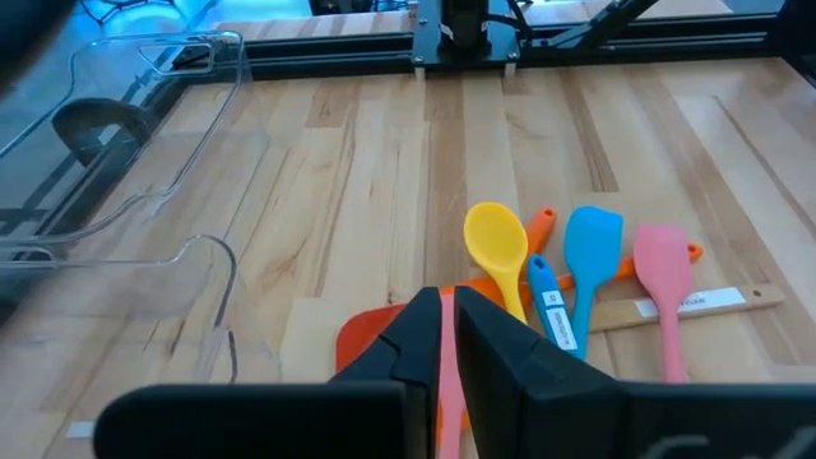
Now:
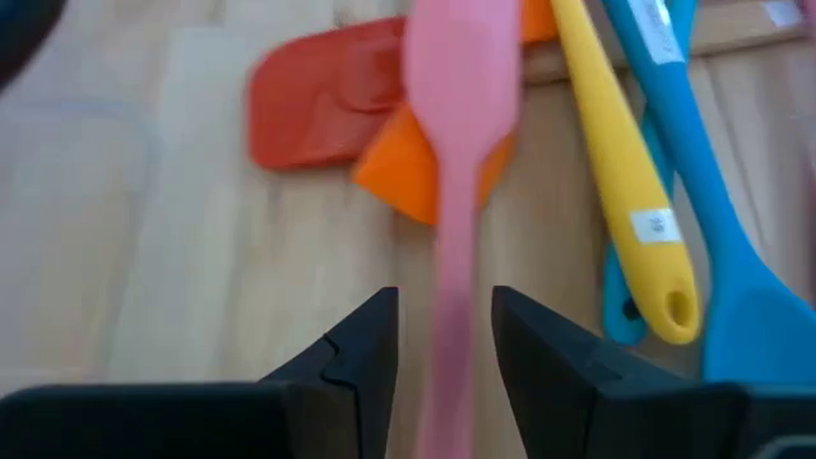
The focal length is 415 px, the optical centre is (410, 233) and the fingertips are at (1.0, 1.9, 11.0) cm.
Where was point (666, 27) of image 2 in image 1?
[565, 327]
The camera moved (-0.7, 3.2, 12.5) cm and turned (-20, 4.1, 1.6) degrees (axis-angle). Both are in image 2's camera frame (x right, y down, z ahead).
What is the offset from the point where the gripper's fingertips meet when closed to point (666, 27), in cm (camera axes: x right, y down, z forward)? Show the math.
Same point in image 1: (565, 327)
Lens distortion: small
With the camera's turn undone = (565, 327) rotated by (20, -4.1, -1.6) degrees = (530, 176)
Shift in y = 176 − 27 = 149 px
Pixels from centre = 176 − 233 = -57 px
Depth = (focal length × move down − pixels from centre × move ahead) / shift = (415 × 3.2 − (-57) × 12.5) / 149 = (1328 − (-712.5)) / 149 = 2040.5 / 149 = 13.7 cm
Right of the camera ≈ 8.6 cm
Down from the camera ≈ -6.9 cm
Offset = (right, down, depth) − fingertips = (8.6, -6.9, 13.7) − (1.0, 1.9, 11.0) = (7.6, -8.8, 2.7) cm
Between the fingers? no
